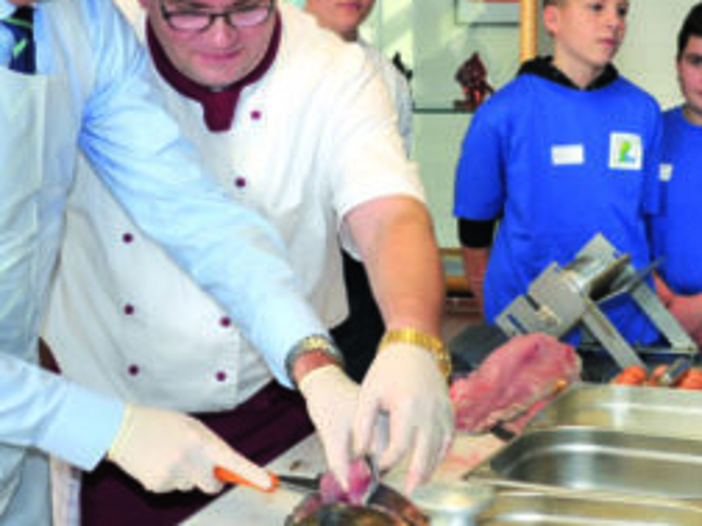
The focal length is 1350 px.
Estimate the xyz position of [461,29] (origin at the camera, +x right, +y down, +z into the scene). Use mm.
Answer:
(387, -819, 4727)

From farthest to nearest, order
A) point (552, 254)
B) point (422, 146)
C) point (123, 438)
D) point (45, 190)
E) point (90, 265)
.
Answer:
point (422, 146) > point (552, 254) > point (90, 265) > point (45, 190) > point (123, 438)

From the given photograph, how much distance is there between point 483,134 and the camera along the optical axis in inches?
118

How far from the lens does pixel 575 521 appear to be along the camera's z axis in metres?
1.45

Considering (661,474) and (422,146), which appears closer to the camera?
(661,474)

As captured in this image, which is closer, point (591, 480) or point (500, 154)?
point (591, 480)

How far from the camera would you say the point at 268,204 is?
198 cm

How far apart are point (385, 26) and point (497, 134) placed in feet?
6.48

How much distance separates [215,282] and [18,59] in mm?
348

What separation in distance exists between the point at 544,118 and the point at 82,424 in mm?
1771

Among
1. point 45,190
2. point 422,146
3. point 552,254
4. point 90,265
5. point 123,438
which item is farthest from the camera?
point 422,146

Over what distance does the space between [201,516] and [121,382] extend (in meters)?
0.46

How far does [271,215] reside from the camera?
1.97m

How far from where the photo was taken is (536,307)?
209 cm

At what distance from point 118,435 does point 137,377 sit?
1.97 feet

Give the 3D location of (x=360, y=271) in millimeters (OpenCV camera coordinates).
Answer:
(23, 18, 2894)

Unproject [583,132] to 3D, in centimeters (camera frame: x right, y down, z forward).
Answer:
(50, -28, 288)

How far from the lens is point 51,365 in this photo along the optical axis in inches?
96.7

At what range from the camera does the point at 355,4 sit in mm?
3041

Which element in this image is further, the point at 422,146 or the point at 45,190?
the point at 422,146

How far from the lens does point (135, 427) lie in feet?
4.41

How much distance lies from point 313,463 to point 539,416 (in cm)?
34

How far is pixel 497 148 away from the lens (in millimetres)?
2993
